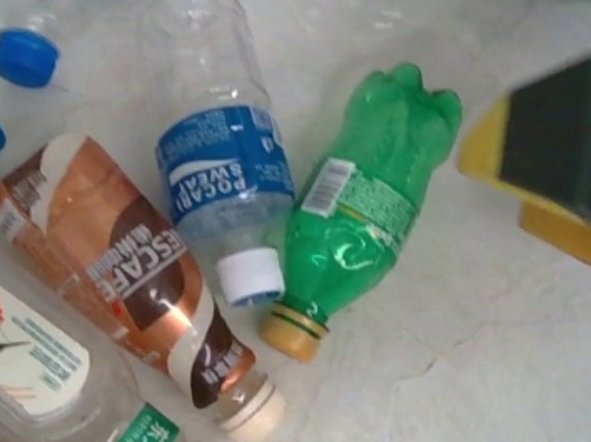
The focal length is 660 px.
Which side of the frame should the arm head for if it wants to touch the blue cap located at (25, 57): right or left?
Left.
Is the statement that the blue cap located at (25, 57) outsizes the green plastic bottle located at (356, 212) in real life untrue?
Yes.
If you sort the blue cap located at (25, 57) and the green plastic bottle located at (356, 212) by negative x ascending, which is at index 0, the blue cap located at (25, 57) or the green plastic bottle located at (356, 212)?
The green plastic bottle.
